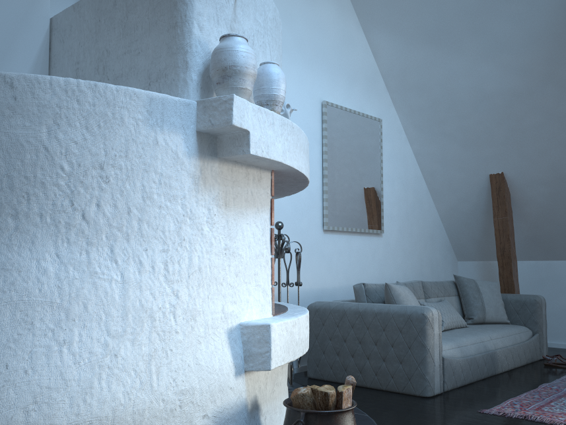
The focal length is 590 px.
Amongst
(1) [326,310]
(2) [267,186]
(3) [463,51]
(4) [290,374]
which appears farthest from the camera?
(3) [463,51]

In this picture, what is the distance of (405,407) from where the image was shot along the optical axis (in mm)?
3730

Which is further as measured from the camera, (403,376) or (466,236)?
(466,236)

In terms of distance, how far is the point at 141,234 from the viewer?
2.23 meters

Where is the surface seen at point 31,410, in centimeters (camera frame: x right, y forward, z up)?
(-77, 176, -60)

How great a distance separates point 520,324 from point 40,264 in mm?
4947

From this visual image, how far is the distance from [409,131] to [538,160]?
135 centimetres

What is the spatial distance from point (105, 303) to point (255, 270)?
0.82 meters

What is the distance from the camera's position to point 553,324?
21.3 ft

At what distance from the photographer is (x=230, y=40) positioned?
247 cm

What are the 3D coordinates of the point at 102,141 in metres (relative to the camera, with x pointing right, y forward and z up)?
(-0.68, 2.18, 0.27)

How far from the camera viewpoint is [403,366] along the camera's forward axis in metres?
4.10

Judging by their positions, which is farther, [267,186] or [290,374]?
[290,374]

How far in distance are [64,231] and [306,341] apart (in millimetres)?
1438

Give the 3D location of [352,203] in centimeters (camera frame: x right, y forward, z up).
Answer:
(66, 563, 9)

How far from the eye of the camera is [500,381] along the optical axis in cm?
457

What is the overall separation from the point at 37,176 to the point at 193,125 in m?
0.67

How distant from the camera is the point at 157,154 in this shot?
2307mm

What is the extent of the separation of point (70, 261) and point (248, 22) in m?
1.47

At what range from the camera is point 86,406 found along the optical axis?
1879mm

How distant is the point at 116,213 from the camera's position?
218 cm

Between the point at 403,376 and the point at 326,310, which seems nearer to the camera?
the point at 403,376

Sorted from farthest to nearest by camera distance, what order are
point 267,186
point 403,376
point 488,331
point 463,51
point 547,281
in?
point 547,281 → point 463,51 → point 488,331 → point 403,376 → point 267,186
